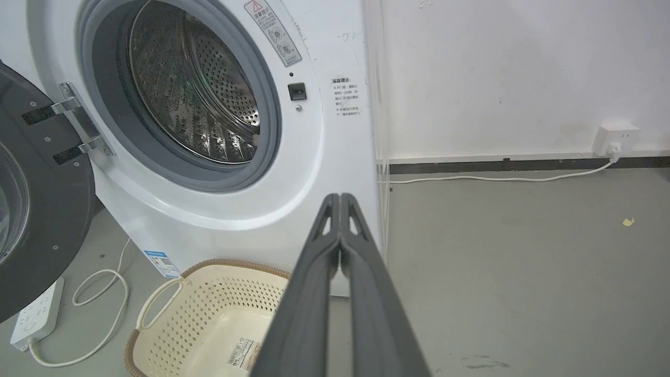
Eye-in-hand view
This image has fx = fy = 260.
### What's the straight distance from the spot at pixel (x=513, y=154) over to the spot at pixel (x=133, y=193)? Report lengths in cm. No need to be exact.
Roughly 106 centimeters.

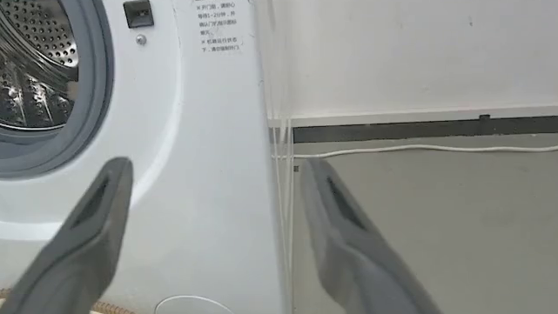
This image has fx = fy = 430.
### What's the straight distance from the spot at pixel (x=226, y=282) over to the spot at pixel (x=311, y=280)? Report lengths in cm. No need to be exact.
Roughly 24 centimeters.

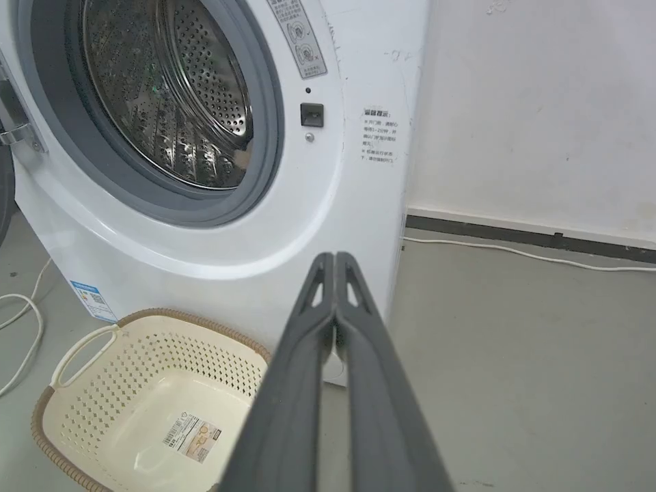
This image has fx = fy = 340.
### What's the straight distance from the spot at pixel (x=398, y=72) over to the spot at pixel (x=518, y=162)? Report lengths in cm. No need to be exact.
Roughly 65 centimeters.

